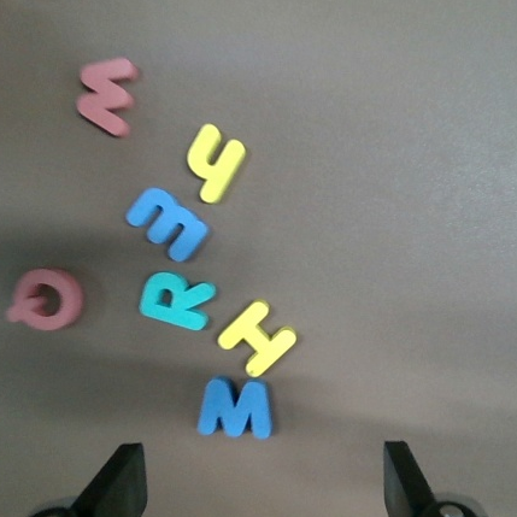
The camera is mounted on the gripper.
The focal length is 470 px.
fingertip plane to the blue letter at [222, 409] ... 8 centimetres
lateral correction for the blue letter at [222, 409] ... left
